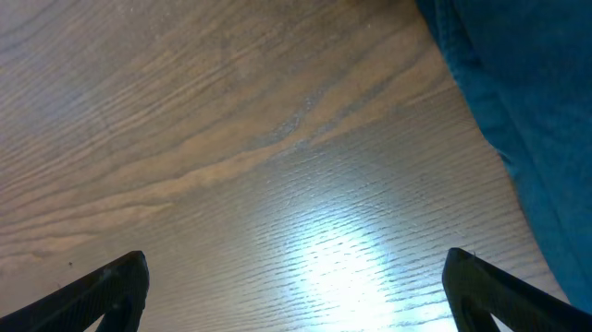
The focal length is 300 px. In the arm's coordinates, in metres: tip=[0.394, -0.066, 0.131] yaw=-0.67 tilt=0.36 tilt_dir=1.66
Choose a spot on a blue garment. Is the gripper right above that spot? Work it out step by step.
Blue garment: pixel (518, 92)
Going straight down, the gripper lands at: (340, 180)
Gap right in the picture ≈ 0.106 m
Gap up in the picture ≈ 0.065 m
Picture right, in the arm's axes = (cos(yaw), sin(yaw)) = (cos(-0.67), sin(-0.67)) = (0.784, -0.621)
Picture up, in the arm's axes = (-sin(yaw), cos(yaw)) = (0.621, 0.784)
Move = gap right * picture right + gap up * picture up = 0.106 * (0.784, -0.621) + 0.065 * (0.621, 0.784) = (0.123, -0.015) m
Target = tip + move = (0.394, -0.066) + (0.123, -0.015) = (0.517, -0.081) m
Length of the move = sqrt(0.123^2 + (-0.015)^2) = 0.124 m
Lined up (within 0.02 m)? 0.124 >= 0.02, so no
